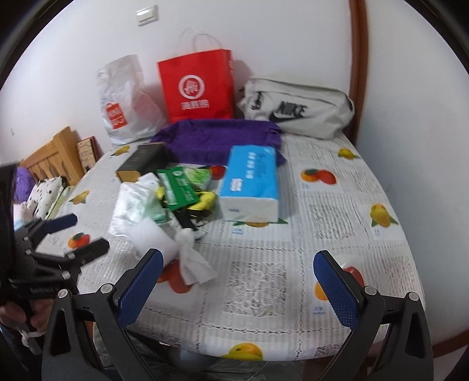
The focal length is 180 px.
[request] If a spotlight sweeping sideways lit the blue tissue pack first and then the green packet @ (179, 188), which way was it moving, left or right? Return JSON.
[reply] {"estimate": "left"}
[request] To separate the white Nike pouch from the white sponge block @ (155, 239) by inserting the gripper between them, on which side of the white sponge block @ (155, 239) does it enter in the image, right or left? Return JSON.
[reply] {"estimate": "right"}
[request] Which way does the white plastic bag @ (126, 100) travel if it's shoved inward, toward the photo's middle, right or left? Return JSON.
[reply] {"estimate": "right"}
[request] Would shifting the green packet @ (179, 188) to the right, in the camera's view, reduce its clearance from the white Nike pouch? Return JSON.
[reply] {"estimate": "yes"}
